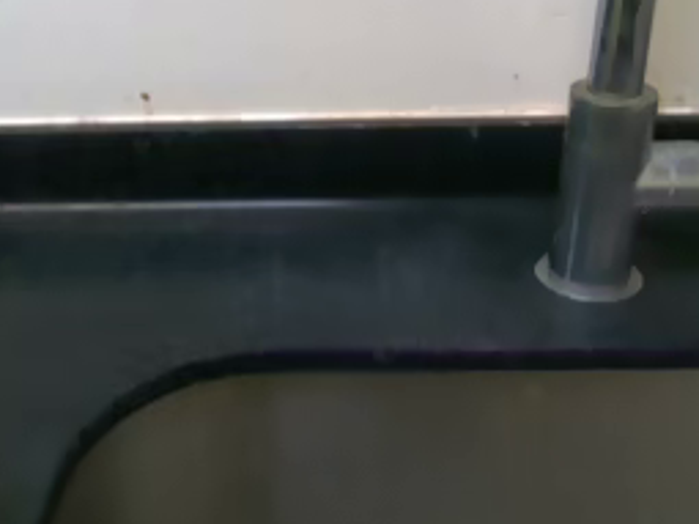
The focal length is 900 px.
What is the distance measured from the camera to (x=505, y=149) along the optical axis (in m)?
0.477

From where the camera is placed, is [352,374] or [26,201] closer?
[352,374]

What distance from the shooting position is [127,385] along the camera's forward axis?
1.160 feet

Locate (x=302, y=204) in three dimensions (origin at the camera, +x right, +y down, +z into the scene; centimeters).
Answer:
(-2.6, -3.2, 48.5)

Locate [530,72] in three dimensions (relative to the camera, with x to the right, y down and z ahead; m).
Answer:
(0.095, -0.101, 0.482)

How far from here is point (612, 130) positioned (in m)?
0.371

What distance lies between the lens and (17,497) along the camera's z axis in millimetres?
301

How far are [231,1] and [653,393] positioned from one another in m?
0.277

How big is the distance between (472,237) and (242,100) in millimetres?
145

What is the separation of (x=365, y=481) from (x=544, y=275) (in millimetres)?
127

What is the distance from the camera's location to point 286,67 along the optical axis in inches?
18.78

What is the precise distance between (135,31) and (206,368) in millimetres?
202

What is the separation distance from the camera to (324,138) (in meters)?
0.475

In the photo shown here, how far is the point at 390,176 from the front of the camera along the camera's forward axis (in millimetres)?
484

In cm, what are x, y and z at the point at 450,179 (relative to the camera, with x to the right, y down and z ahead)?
(5.3, -4.4, 48.5)

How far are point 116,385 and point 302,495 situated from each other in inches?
3.42

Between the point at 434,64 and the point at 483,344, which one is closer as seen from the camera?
the point at 483,344

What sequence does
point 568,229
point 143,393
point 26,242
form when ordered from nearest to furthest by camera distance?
point 143,393
point 568,229
point 26,242

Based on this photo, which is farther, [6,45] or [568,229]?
[6,45]

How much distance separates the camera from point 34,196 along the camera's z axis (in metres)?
0.488

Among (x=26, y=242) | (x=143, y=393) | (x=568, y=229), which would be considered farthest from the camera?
(x=26, y=242)

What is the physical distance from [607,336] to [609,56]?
114mm

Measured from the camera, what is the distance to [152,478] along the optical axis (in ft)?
1.143
